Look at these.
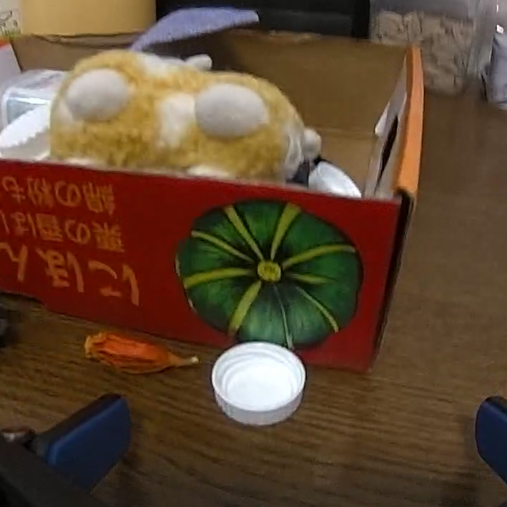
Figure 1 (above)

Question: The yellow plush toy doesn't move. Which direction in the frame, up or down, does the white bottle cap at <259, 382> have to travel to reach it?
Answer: up

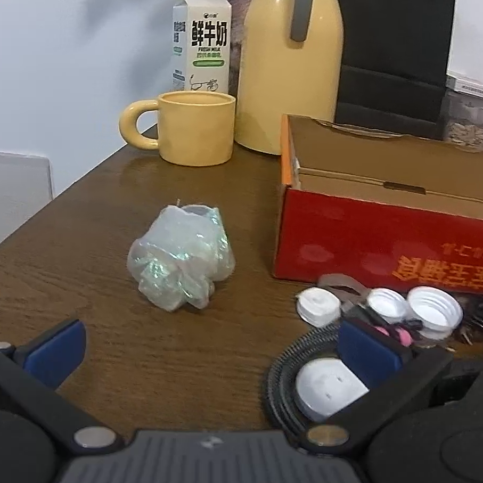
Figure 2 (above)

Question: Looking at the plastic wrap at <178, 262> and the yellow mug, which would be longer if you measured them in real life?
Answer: yellow mug

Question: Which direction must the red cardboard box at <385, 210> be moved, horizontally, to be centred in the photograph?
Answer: left

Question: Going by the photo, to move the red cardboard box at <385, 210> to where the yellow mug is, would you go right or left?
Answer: left

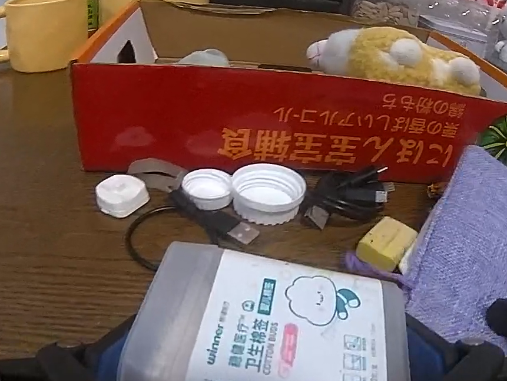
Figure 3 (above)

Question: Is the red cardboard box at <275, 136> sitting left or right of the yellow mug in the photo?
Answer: right

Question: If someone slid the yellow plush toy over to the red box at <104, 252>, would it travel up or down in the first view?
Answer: down

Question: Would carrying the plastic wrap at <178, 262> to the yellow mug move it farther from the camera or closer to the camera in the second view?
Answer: farther

